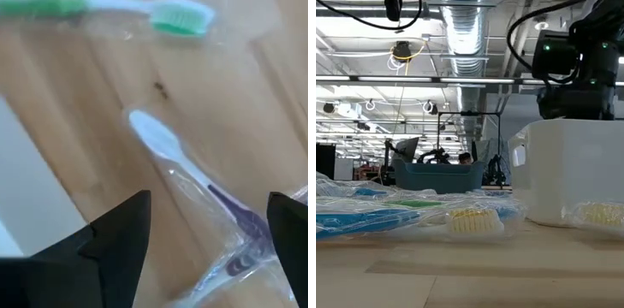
Along the tool axis, the wrapped purple-and-white toothbrush at 197,192 sits beyond the tool tip by 4.6 cm.
Laterally, the wrapped purple-and-white toothbrush at 197,192 lies away from the gripper tips by 0.3 cm left.
